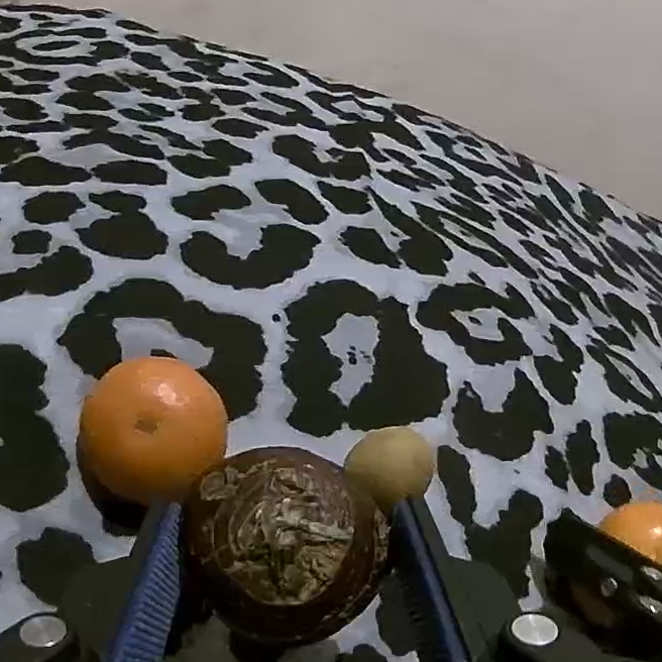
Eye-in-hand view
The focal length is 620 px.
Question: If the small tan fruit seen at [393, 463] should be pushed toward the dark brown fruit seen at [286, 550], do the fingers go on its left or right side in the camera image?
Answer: Right.

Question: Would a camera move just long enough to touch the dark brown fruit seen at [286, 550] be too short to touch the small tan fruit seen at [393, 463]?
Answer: Yes.

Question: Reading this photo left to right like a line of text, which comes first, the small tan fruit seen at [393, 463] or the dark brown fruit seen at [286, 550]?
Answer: The dark brown fruit.

